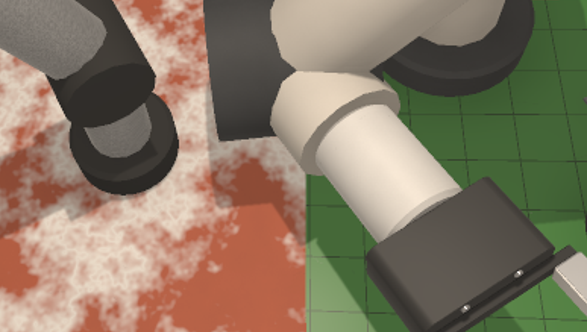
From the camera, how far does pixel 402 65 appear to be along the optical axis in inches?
24.49

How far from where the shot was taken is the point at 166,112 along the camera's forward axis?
59.9cm

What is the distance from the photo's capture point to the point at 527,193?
61.1 cm

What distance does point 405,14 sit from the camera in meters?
0.44

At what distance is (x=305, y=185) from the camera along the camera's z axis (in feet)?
2.01

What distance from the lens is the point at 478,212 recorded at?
1.494 feet

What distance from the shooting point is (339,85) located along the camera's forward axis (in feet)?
1.58
